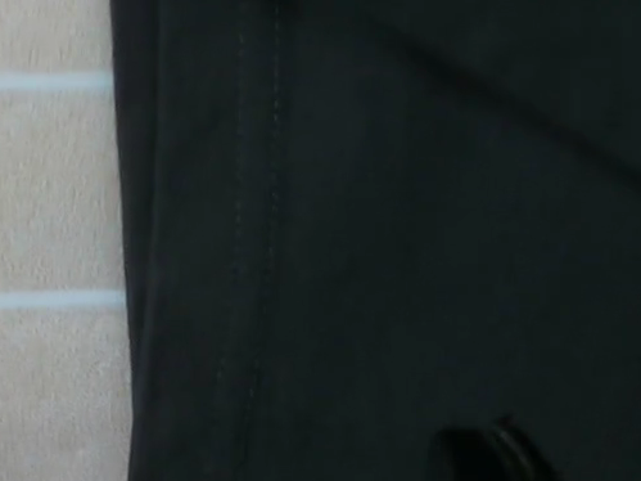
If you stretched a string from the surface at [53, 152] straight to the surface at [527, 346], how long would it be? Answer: 3.7 inches
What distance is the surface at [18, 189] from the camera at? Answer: 8.1 inches
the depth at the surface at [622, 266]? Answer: 8.7 inches
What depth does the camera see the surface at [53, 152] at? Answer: 8.1 inches
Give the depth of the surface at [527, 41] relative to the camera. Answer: 8.0 inches
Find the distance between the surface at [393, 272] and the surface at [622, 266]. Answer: 1.7 inches
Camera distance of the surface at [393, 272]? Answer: 8.4 inches
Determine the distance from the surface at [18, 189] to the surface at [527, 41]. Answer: 3.7 inches
